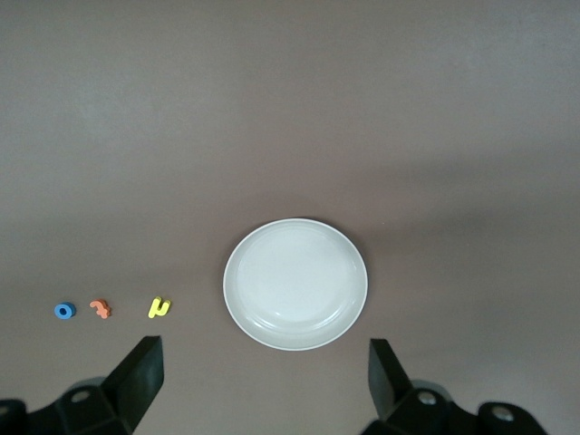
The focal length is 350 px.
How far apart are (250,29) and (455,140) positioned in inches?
11.61

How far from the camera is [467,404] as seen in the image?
22.02 inches

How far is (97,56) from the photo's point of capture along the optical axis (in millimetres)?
430

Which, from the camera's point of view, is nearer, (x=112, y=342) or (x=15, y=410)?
(x=15, y=410)

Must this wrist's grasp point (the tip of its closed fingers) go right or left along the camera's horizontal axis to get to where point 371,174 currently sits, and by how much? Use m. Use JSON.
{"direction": "right", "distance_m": 0.116}

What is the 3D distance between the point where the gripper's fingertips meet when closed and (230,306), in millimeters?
337

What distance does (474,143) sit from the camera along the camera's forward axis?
45.7 centimetres

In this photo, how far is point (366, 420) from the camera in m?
0.57

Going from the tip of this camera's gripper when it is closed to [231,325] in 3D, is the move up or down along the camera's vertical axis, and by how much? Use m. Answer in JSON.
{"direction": "down", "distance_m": 0.100}

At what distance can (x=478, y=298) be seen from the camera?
1.683 ft

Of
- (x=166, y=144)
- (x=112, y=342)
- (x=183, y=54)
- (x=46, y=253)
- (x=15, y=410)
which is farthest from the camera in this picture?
(x=112, y=342)

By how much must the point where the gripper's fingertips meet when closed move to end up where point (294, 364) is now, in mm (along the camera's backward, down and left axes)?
(-378, 166, -14)

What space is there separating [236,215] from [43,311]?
329 millimetres

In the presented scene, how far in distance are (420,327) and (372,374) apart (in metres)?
0.43

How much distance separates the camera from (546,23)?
421 millimetres

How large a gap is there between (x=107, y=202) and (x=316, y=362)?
38.6 centimetres

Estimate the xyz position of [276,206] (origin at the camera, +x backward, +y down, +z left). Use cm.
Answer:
(-47.8, -1.7, 2.1)

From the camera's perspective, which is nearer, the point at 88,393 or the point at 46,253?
the point at 88,393

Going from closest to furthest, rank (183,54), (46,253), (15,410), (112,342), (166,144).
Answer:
(15,410) → (183,54) → (166,144) → (46,253) → (112,342)

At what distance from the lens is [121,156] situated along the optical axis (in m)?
0.46

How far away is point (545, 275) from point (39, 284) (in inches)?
28.99

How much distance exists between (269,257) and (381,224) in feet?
0.53

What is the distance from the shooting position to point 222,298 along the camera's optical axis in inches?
20.21

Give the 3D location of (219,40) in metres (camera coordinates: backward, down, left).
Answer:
(-0.426, -0.218, 0.089)

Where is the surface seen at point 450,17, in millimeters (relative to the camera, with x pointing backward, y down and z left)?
(-419, -243, -191)

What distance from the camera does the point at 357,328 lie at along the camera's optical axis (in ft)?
1.72
